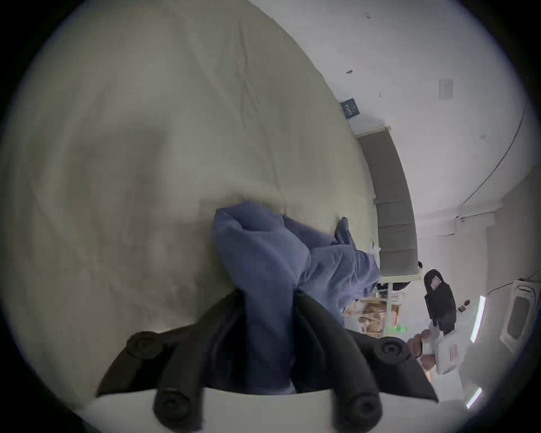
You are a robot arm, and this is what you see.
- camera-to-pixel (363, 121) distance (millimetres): 1003
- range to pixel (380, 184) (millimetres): 913
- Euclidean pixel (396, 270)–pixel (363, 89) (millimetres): 1193
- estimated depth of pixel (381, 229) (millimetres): 856
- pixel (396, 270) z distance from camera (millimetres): 756
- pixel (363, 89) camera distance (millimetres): 722
